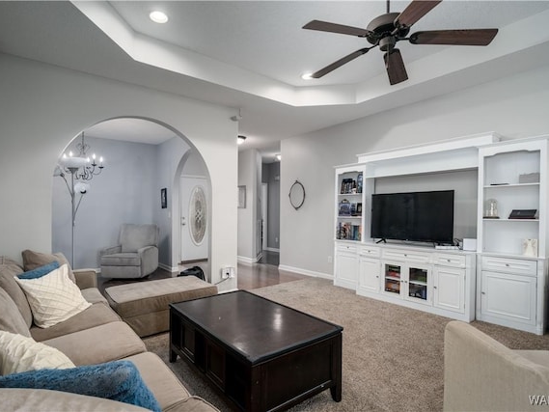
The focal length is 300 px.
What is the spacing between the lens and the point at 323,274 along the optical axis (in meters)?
5.61

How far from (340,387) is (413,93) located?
364 centimetres

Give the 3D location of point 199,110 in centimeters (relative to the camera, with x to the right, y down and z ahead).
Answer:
(-104, -132, 414)

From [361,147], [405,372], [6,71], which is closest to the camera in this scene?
[405,372]

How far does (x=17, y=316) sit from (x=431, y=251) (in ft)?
13.1

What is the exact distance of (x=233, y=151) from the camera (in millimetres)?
4491

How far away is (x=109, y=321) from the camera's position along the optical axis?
2.21 metres

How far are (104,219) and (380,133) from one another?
5.58m

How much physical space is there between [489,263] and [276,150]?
5165 millimetres

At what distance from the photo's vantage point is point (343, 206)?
508 centimetres

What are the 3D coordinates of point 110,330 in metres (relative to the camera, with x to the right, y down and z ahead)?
(-1.10, 0.83, 2.00)

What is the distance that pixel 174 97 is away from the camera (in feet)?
12.9

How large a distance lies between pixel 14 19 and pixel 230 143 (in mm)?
2605

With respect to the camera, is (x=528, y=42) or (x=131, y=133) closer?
(x=528, y=42)

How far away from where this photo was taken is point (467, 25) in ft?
10.0

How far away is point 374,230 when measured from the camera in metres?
4.58

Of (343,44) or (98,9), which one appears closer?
(98,9)

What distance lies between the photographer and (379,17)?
217 centimetres

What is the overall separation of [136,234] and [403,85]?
531 cm

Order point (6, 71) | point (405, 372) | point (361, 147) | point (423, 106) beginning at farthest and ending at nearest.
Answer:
point (361, 147) > point (423, 106) > point (6, 71) > point (405, 372)

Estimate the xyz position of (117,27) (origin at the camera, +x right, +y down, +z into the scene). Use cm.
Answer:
(-145, -164, 274)

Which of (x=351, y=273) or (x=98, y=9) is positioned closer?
(x=98, y=9)

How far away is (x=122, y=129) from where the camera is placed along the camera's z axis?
5657mm
